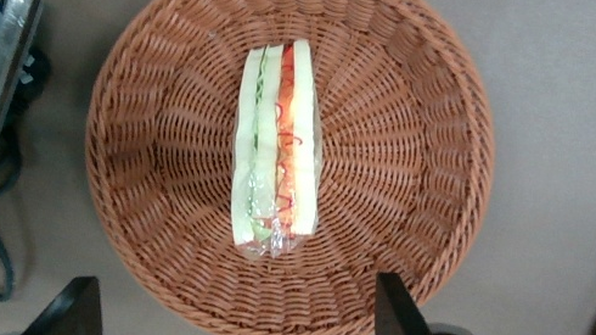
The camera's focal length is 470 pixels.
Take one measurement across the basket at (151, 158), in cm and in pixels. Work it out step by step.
True size: about 29.3 cm
Edge pixels: (114, 244), (466, 52)
Size in pixels = sqrt((466 - 114)^2 + (244 - 52)^2) = 401 px
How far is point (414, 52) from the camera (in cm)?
34.1
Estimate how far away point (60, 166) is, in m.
0.404
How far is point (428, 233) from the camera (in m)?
0.362
